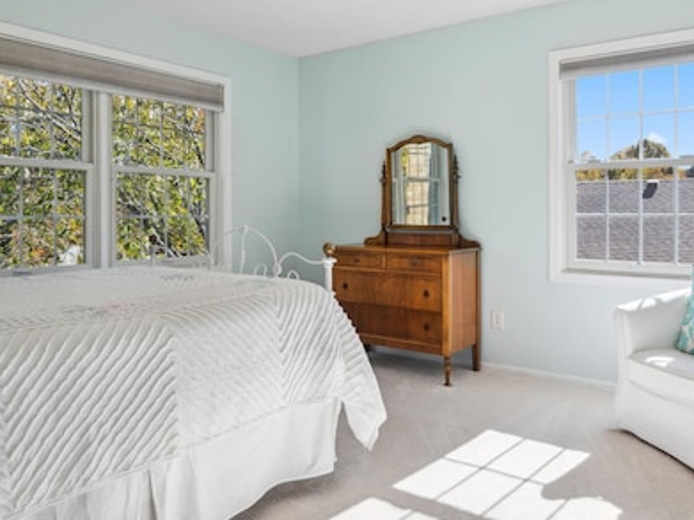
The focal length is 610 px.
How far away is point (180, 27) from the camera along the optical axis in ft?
13.2

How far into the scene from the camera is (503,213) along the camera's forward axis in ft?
13.4

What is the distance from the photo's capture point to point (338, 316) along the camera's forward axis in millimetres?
2560

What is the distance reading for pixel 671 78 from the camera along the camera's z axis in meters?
3.52

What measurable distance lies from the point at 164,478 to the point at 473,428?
5.49 ft

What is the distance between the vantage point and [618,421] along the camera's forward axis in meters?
2.98

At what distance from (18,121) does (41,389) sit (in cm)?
233

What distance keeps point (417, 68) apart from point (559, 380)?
2.36m

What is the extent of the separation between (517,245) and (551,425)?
1307mm

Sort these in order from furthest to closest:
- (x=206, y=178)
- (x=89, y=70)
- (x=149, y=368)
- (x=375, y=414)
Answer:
(x=206, y=178) → (x=89, y=70) → (x=375, y=414) → (x=149, y=368)

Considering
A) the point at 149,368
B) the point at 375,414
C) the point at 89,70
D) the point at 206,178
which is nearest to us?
the point at 149,368

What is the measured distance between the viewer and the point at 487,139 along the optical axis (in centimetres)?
410

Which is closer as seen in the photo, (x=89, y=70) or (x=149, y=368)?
(x=149, y=368)

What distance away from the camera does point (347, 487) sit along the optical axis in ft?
8.03

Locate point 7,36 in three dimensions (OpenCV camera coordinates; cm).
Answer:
(-180, -119, 314)

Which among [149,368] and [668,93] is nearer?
[149,368]

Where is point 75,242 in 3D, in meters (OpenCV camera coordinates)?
(-1.64, -0.11, 3.66)

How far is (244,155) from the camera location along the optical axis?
458 centimetres

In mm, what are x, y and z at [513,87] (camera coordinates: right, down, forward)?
(1107, -1147, 3958)

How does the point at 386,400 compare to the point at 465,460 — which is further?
the point at 386,400

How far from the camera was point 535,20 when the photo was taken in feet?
12.6

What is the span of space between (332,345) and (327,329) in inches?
2.8

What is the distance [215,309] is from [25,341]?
0.64 metres
